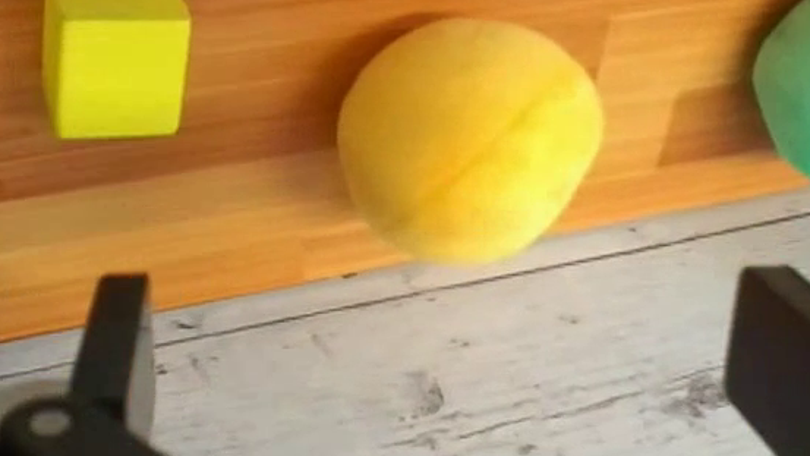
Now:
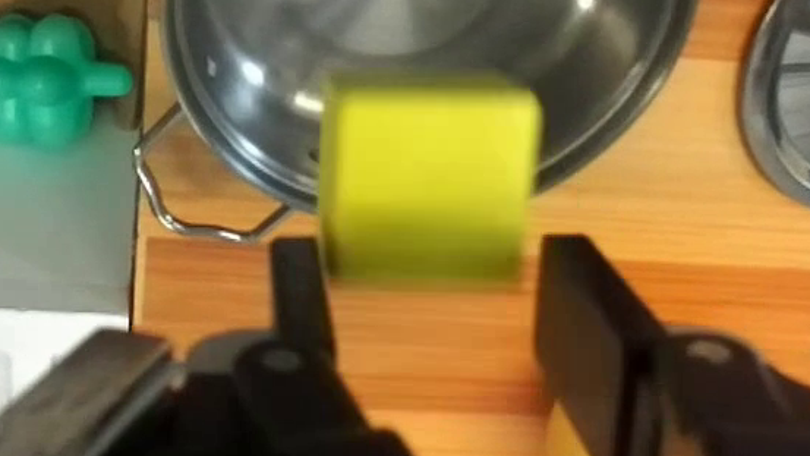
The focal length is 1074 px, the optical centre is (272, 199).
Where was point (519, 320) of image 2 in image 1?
[287, 39]
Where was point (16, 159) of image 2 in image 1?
out of view
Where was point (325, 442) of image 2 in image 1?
on the gripper
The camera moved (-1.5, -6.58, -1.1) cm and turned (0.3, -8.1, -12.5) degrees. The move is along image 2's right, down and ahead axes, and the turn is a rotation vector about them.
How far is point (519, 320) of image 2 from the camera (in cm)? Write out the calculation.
Match in image 1: (287, 39)
Lens distortion: small
Without the rotation = (287, 39) rotated by (-0.3, 8.1, 12.5) degrees = (473, 66)
Parallax in y = 66 - 320 = -254 px
Pixels from centre = 66 - 199 = -133 px
Depth = (focal length · move down - pixels from centre · move ahead) / parallax = (1074 · (-6.58) - (-133) · (-1.1)) / (-254) = (-7066.92 - 146.3) / (-254) = -7213.22 / (-254) = 28.4 cm
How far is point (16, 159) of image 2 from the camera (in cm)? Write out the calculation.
Match in image 1: out of view, so can't triangulate
Estimated depth ≈ 32.8 cm
